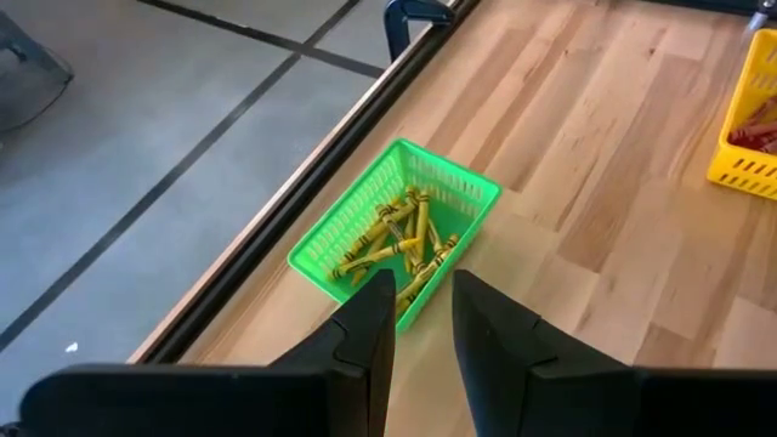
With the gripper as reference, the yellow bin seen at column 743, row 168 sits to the right.
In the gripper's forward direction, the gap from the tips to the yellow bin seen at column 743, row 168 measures 21 centimetres.
